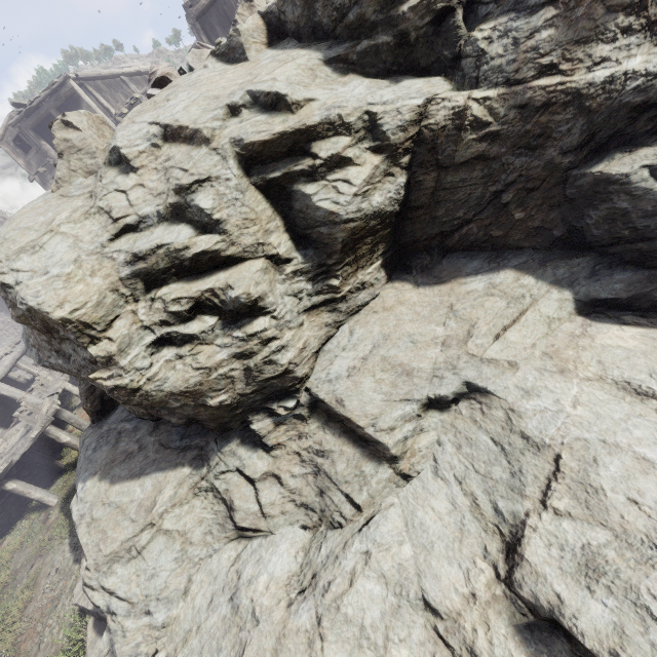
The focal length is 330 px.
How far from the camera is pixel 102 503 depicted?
544 centimetres

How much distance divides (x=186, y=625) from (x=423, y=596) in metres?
3.49

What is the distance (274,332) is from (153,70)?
437 cm

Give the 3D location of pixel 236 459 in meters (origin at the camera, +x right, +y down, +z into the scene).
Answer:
(-1.44, 2.06, 5.16)

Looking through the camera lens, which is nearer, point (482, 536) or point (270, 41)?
point (482, 536)

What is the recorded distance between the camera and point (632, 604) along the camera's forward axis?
95.7 inches

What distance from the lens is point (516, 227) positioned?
4688 mm

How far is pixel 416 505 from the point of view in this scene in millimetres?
3986

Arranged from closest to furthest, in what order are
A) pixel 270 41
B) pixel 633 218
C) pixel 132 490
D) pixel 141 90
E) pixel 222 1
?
1. pixel 633 218
2. pixel 270 41
3. pixel 132 490
4. pixel 222 1
5. pixel 141 90

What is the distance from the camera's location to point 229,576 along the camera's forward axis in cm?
465

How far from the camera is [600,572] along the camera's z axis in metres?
2.64

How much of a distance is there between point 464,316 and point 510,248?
4.44ft

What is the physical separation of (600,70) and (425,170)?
1915 mm

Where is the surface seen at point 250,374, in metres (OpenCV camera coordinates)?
(-1.03, 0.61, 4.36)

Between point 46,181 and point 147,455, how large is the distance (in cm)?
2834

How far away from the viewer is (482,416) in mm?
3994

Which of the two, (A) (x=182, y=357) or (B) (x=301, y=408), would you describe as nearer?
(A) (x=182, y=357)

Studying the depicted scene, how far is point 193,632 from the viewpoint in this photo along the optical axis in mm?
4484

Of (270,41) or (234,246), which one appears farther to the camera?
(270,41)

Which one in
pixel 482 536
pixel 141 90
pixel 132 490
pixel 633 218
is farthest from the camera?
pixel 141 90

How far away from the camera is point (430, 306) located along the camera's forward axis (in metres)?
4.84

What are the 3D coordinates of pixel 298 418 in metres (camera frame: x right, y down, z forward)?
(-0.45, 1.34, 4.90)

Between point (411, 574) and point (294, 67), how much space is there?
607 cm
